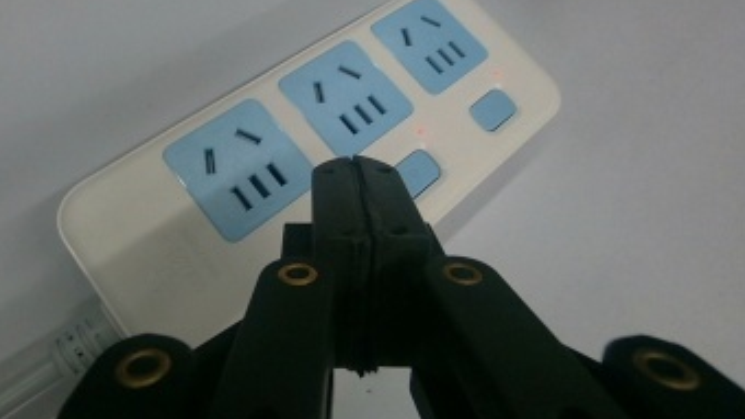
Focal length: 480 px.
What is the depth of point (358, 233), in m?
0.081
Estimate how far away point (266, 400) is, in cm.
4.9
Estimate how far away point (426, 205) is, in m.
0.147
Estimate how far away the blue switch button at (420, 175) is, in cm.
14.7
